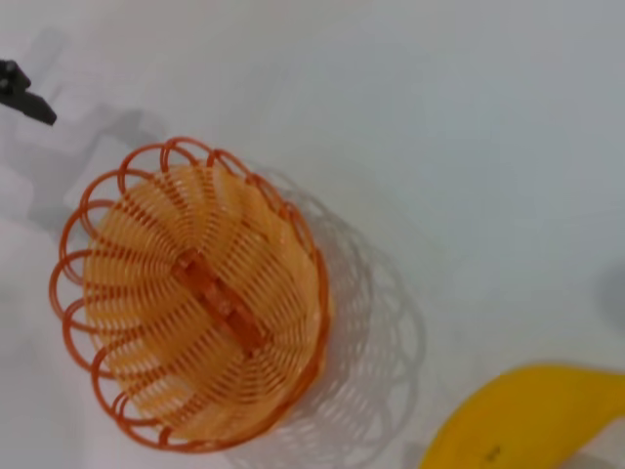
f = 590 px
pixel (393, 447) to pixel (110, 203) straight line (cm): 20.1
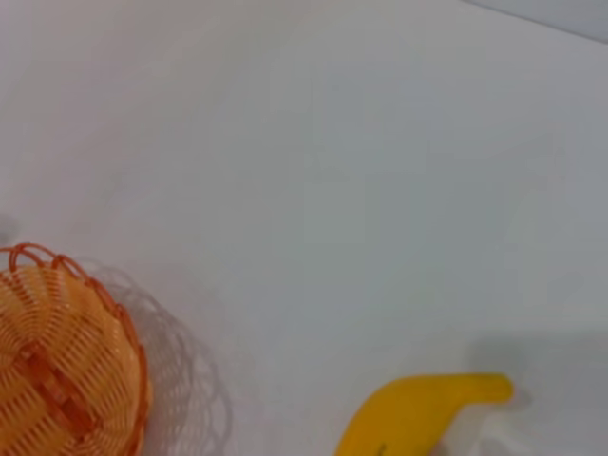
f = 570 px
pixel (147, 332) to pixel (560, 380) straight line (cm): 22.7
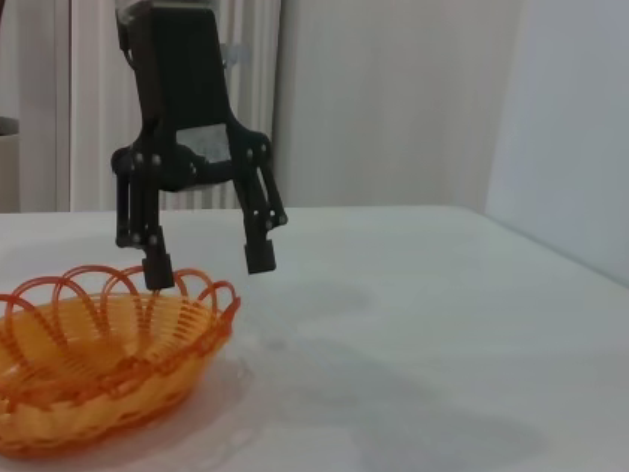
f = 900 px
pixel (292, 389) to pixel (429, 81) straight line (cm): 81.5
